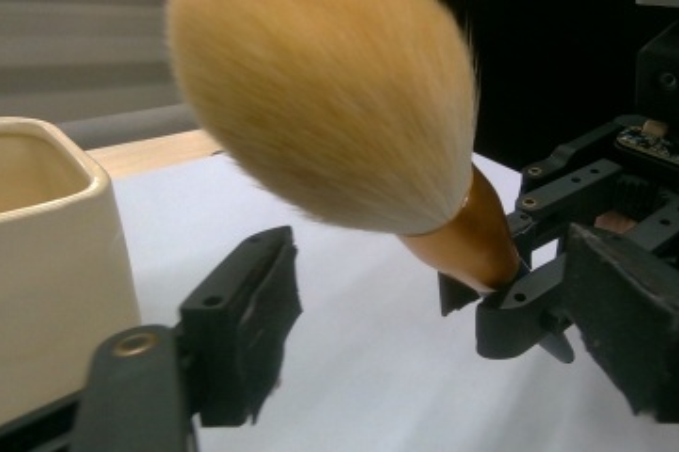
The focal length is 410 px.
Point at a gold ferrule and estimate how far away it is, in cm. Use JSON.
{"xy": [466, 249], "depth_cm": 9.3}
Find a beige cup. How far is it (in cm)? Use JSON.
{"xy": [65, 304], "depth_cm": 15.9}
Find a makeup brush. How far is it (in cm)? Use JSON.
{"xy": [327, 85], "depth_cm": 5.0}
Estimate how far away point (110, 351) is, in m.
0.062
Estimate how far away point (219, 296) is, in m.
0.068
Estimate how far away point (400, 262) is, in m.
0.326
